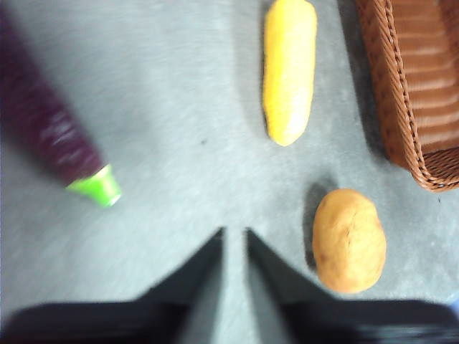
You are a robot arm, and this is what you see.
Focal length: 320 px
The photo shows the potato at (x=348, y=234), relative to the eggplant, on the right.
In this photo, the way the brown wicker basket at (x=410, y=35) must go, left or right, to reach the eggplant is left.
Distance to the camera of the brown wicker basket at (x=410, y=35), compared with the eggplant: farther.
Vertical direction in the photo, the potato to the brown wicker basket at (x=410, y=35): up.
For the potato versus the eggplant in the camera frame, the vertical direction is down.
